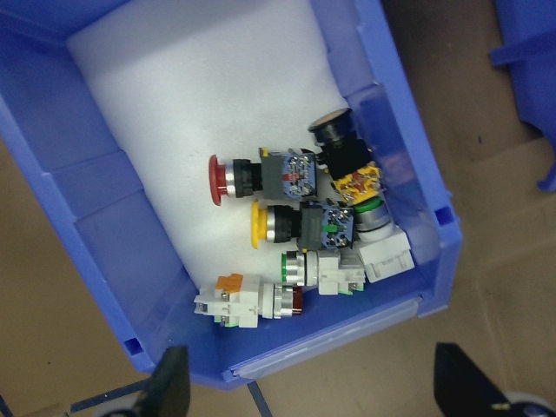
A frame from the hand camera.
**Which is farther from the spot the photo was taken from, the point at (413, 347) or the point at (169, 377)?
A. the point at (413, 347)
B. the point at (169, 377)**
A.

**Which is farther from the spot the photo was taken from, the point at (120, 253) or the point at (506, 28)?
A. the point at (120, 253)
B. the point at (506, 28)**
B.

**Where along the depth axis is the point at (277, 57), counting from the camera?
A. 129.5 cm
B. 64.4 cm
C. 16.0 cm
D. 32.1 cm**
D.

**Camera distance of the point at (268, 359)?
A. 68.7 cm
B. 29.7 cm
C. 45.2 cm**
B.

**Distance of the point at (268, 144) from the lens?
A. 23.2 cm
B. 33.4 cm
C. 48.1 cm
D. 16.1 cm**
B.

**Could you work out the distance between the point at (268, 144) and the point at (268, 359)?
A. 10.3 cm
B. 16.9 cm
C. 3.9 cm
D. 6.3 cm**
B.

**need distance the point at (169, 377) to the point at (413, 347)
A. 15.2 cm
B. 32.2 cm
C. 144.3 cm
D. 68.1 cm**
B.

